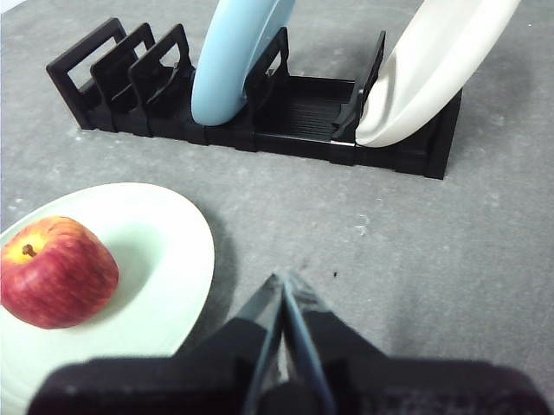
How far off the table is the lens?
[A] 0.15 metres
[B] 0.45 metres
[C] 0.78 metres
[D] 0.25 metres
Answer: D
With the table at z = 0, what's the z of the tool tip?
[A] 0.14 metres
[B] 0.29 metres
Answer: A
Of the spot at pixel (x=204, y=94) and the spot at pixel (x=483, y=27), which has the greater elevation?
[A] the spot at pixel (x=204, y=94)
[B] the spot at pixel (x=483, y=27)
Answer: B
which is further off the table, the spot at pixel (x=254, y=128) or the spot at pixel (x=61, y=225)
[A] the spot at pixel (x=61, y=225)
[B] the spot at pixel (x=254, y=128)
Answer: A
